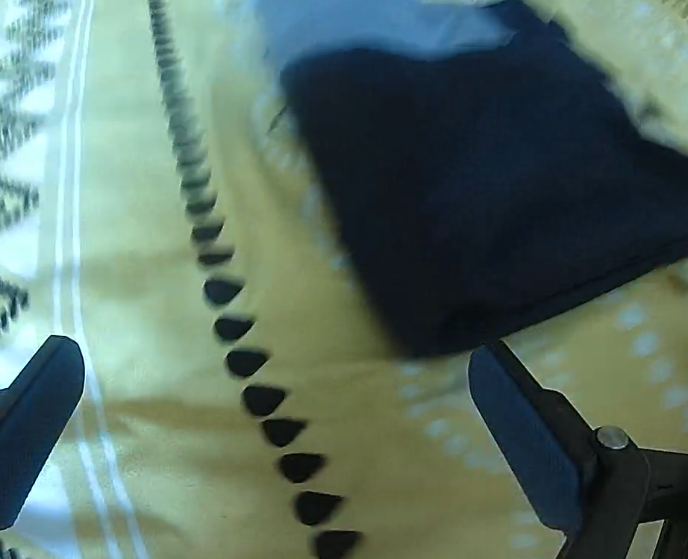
how far the yellow patterned bedspread at pixel (104, 176) from pixel (282, 210)
Report lengths in cm. 11.1 cm
Can you tell how far pixel (444, 190) is from the camera (cm)? 21.6 cm
the yellow patterned bedspread at pixel (104, 176) vs pixel (551, 425), which is further away the yellow patterned bedspread at pixel (104, 176)
Work out whether pixel (454, 105) or pixel (481, 269) is the more distant one. pixel (454, 105)
Distance between pixel (481, 269) and pixel (592, 246) please
Report lengths in cm. 7.3 cm
